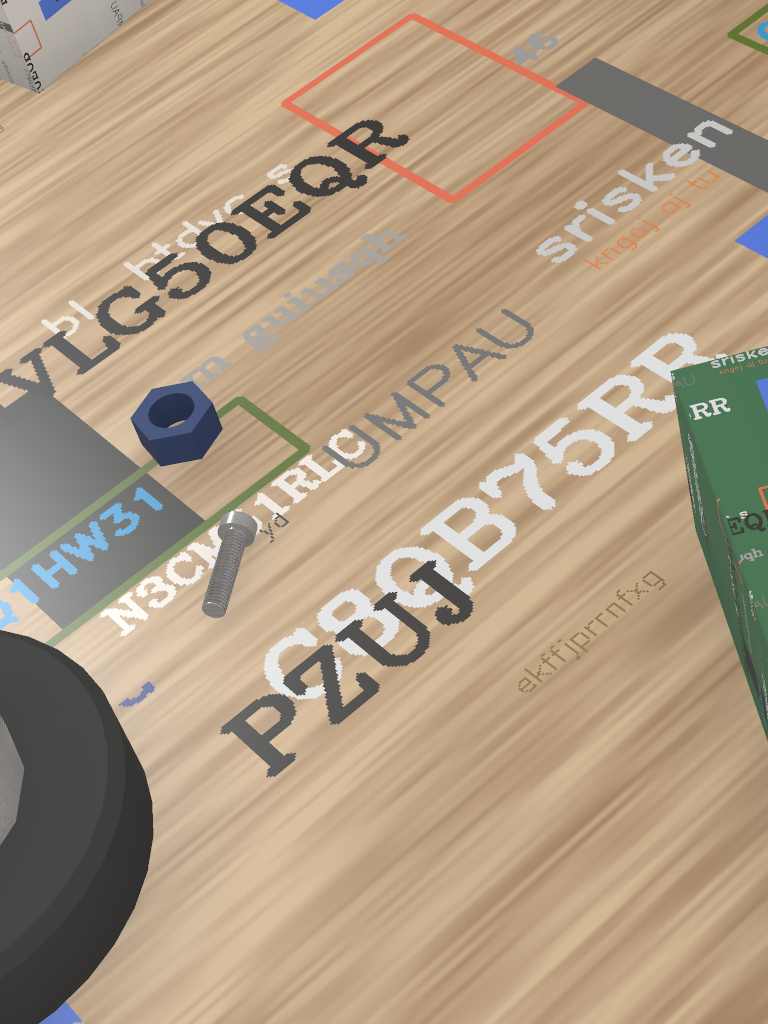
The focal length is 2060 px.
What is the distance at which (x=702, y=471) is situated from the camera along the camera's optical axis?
0.57 m

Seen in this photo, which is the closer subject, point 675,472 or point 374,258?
point 675,472

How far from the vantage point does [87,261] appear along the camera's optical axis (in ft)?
2.62

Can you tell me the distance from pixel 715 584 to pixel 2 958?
0.773 feet

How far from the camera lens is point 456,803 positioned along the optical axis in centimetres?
59.4

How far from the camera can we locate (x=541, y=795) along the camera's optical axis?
589mm

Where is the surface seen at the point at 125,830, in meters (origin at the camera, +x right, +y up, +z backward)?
(-0.073, -0.090, -0.581)

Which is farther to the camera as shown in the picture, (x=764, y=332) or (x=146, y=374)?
(x=146, y=374)

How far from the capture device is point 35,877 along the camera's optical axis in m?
0.56

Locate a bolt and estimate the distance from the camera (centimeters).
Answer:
(228, 560), 66.4 centimeters

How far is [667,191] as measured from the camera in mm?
754

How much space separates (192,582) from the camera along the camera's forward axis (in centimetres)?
67.4

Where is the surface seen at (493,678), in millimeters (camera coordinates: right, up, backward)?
(33, -50, -621)

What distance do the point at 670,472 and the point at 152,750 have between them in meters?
0.19

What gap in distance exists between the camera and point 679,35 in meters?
0.81

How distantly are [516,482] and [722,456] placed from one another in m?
0.12

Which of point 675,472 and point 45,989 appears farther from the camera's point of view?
point 675,472

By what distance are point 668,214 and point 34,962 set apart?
14.07 inches
